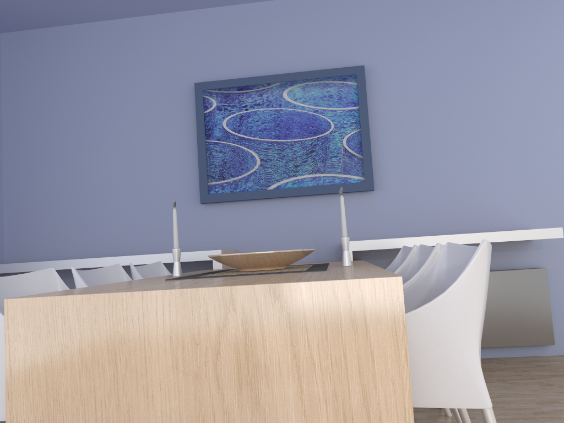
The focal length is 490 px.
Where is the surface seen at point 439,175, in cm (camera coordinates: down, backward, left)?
(-25, -344, -111)

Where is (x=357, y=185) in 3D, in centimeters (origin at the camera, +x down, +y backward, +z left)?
(-18, -343, -53)

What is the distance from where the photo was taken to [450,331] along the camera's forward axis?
1271 mm

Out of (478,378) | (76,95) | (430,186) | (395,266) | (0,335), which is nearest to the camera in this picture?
(478,378)

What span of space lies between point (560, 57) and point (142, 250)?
3294 mm

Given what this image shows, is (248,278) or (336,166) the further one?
(336,166)

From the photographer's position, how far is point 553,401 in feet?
7.72

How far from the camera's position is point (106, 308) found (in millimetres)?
1219

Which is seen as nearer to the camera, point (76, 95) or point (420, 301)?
point (420, 301)

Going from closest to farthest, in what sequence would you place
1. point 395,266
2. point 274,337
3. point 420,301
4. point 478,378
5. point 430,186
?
point 274,337
point 478,378
point 420,301
point 395,266
point 430,186

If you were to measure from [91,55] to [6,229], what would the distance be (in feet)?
4.94

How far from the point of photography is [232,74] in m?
3.68

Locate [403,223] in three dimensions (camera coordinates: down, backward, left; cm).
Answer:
(9, -344, -86)

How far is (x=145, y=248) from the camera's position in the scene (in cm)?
365

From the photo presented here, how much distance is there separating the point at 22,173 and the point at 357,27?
9.19 ft

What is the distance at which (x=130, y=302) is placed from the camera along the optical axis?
1.21 meters

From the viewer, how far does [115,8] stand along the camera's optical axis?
3661mm

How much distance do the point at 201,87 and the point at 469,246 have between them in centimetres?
258

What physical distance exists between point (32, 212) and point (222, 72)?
1814 mm

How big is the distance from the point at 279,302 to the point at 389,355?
0.93 ft

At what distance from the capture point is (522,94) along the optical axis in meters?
3.42

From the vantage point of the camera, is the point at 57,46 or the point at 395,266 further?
the point at 57,46

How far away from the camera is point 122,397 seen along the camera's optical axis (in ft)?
3.93
